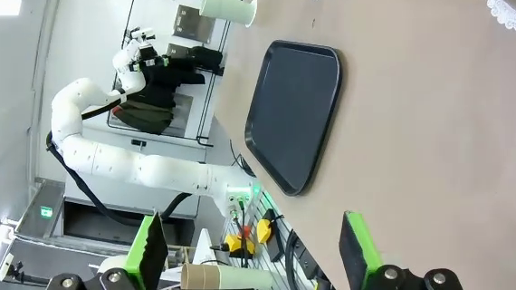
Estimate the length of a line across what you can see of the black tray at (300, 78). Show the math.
True span ~ 26.5 cm
Opposite edges: (272, 178), (310, 44)
Apparent span = sqrt((310 - 272)**2 + (178 - 44)**2) = 139 px
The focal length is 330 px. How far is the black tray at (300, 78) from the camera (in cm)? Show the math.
Depth = focal length * true span / apparent span = 330 * 26.5 / 139 = 62.9 cm
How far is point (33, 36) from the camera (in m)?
3.240
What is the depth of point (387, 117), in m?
0.386
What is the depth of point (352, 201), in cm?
42.0
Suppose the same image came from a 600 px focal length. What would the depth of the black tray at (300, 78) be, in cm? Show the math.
Depth = focal length * true span / apparent span = 600 * 26.5 / 139 = 114.4 cm
